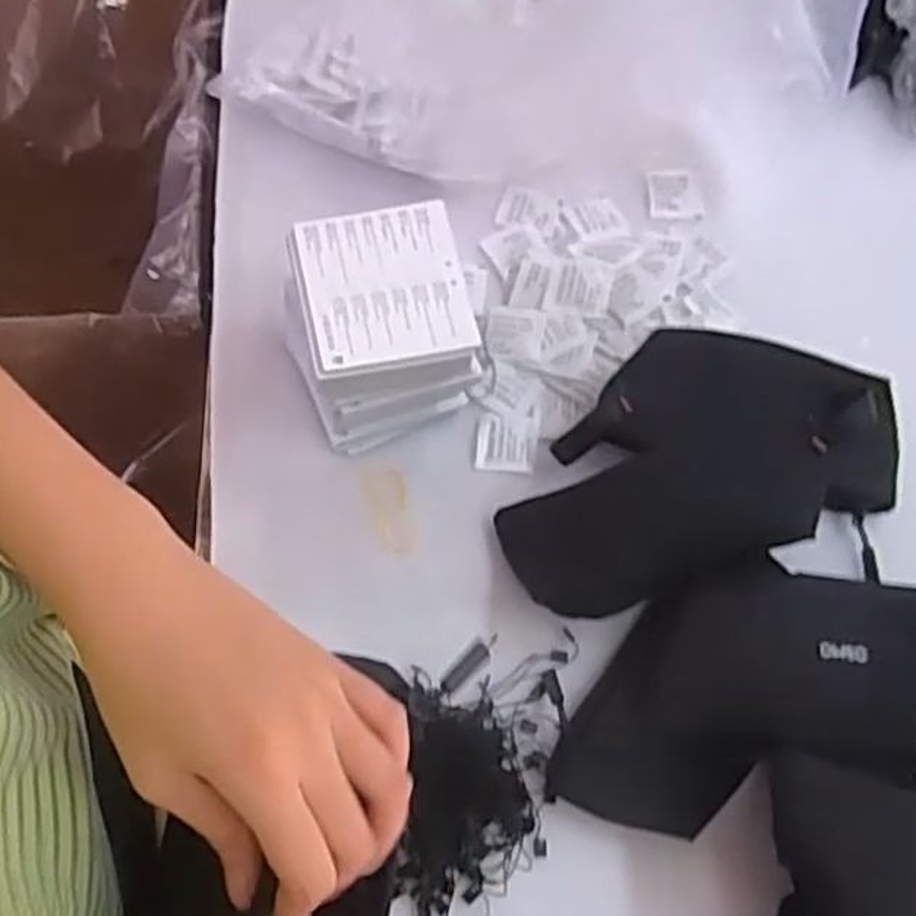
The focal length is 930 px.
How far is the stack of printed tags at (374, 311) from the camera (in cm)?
58.0
